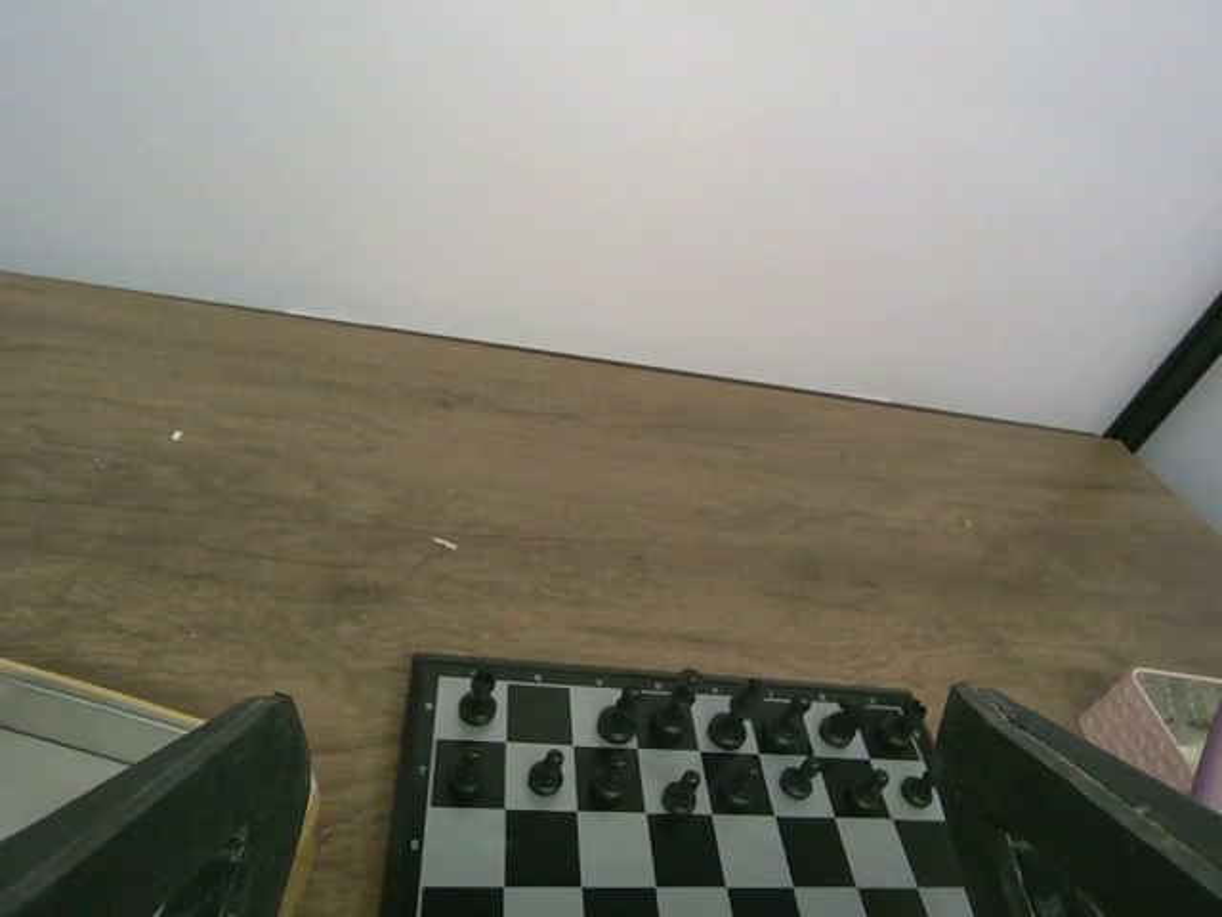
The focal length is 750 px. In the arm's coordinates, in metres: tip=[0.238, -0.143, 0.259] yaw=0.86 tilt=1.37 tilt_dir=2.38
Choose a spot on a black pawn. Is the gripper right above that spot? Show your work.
Black pawn: pixel (478, 707)
Where the gripper would land: below the image
Error right in the image ~ -0.007 m
Error up in the image ~ 0.156 m
Image right, in the arm's axes = (cos(yaw), sin(yaw)) = (cos(0.86), sin(0.86)) = (0.652, 0.758)
Image up, in the arm's axes = (-sin(yaw), cos(yaw)) = (-0.758, 0.652)
Move = error right * image right + error up * image up = -0.007 * (0.652, 0.758) + 0.156 * (-0.758, 0.652) = (-0.123, 0.096) m
Target = tip + move = (0.238, -0.143) + (-0.123, 0.096) = (0.115, -0.047) m
Distance to move = sqrt((-0.123)**2 + 0.096**2) = 0.156 m
Lined up (within 0.02 m)? 0.156 >= 0.02, so no
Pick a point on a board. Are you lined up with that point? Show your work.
Board: pixel (510, 851)
Where the gripper would land: below the image
Error right in the image ~ 0.016 m
Error up in the image ~ 0.095 m
Image right, in the arm's axes = (cos(yaw), sin(yaw)) = (cos(0.86), sin(0.86)) = (0.652, 0.758)
Image up, in the arm's axes = (-sin(yaw), cos(yaw)) = (-0.758, 0.652)
Move = error right * image right + error up * image up = 0.016 * (0.652, 0.758) + 0.095 * (-0.758, 0.652) = (-0.062, 0.074) m
Target = tip + move = (0.238, -0.143) + (-0.062, 0.074) = (0.176, -0.069) m
Distance to move = sqrt((-0.062)**2 + 0.074**2) = 0.097 m
Lined up (within 0.02 m)? 0.097 >= 0.02, so no
